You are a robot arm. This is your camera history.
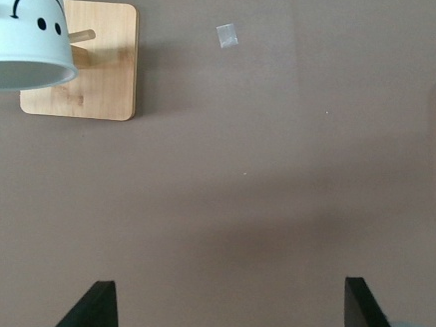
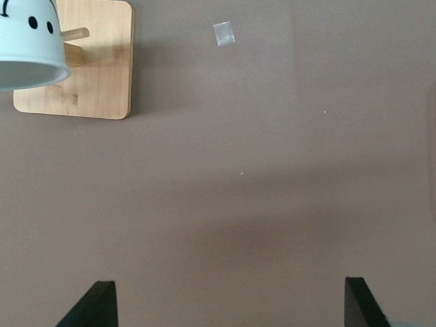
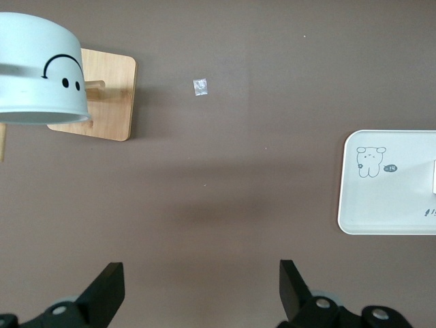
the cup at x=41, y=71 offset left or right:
left by 15cm
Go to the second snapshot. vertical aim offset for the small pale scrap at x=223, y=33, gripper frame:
up by 18cm
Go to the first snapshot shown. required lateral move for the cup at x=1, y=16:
left
